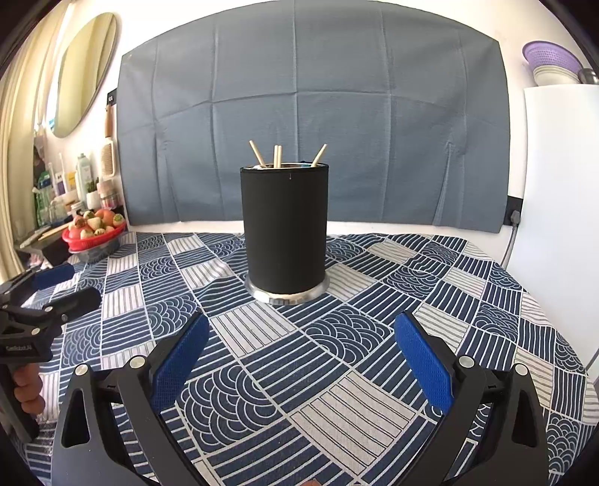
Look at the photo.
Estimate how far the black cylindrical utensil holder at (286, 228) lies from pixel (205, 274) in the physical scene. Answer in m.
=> About 0.176 meters
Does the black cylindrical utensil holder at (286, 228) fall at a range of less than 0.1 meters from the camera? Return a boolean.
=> False
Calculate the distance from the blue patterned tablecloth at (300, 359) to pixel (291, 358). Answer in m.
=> About 0.008 meters
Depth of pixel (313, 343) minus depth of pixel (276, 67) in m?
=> About -0.184 meters
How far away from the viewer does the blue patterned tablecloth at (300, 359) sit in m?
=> About 0.199 meters
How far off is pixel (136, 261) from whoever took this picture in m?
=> About 0.378 meters
